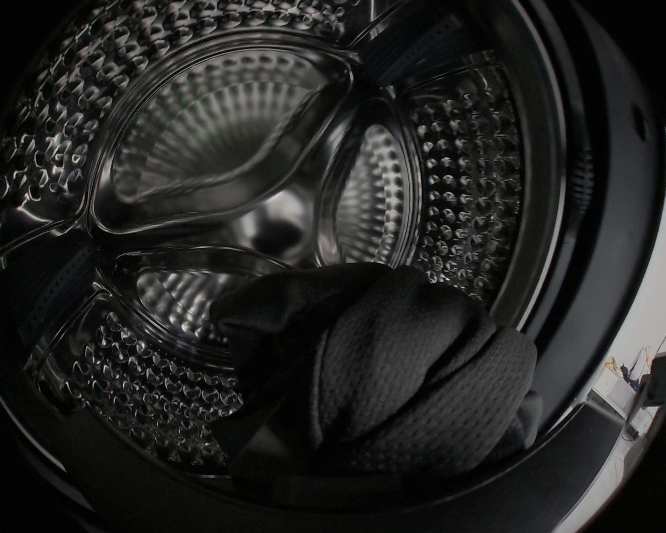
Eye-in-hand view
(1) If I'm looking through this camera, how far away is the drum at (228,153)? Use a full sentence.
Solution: From where the picture was taken, the drum at (228,153) is about 0.153 m away.
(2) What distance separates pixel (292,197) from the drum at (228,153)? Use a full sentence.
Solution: The segment joining pixel (292,197) and the drum at (228,153) has a length of 0.084 m.
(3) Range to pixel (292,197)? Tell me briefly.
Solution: From the lens, pixel (292,197) is about 0.189 m away.
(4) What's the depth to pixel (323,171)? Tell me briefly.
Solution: The scene depth at pixel (323,171) is 0.191 m.
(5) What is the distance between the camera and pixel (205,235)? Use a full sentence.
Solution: Relative to the camera, pixel (205,235) sits at a depth of 0.172 m.
